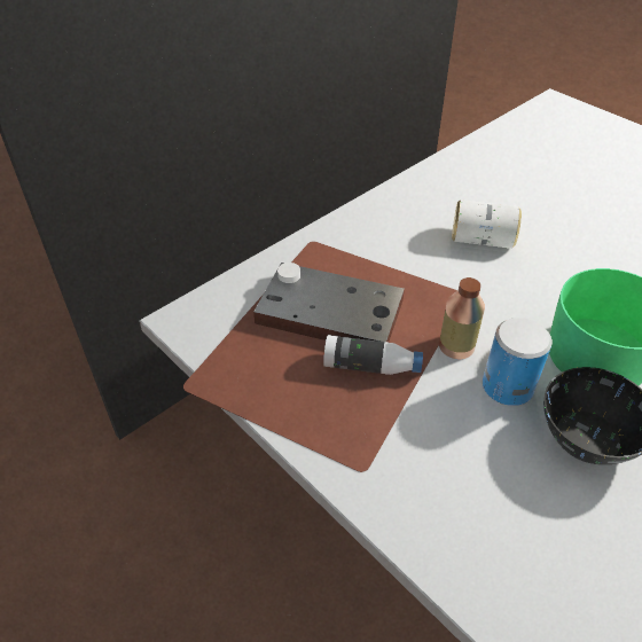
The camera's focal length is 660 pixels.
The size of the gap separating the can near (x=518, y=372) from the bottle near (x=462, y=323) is 3.7 cm.
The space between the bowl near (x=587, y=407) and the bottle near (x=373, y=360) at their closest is 17.1 cm.
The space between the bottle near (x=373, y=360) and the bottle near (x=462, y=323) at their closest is 4.4 cm.
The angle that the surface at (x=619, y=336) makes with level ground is 1 degree.
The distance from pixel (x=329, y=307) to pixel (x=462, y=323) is 21.1 cm.
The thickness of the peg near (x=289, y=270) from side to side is 3.7 cm.
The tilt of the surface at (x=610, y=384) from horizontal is 70 degrees.
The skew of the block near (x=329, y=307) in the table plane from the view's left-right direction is 18 degrees.
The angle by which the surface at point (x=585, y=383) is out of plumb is 24 degrees.
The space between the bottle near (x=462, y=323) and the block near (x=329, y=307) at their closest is 7.4 cm.
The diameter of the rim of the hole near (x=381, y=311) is 2.7 cm.
